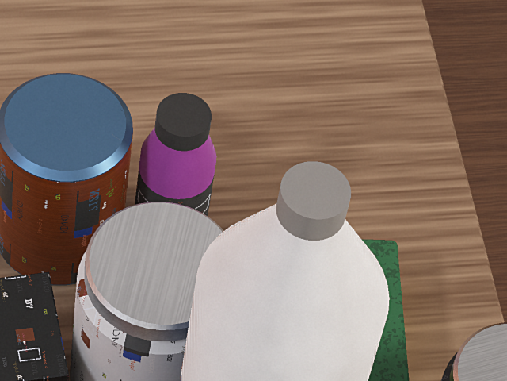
How far does the can at (60, 171) lie from the point of view of this shot?
About 113.1 cm from the camera.
From the camera, how far is the jar at (138, 293)?
Its depth is about 107.8 cm.
What's the depth to the spot at pixel (74, 128)?
Close to 114.8 cm.
Tell me the distance between the camera and the spot at pixel (234, 184).
Approximately 127.5 cm.
For the spot at pixel (338, 223) and the spot at pixel (130, 148), which is farther from the camera?
The spot at pixel (130, 148) is the farther one.
How much distance separates the camera from the spot at pixel (99, 242)?
109.3 cm.
How far away from the viewer does the spot at pixel (159, 221) sit?
Approximately 110.5 cm.
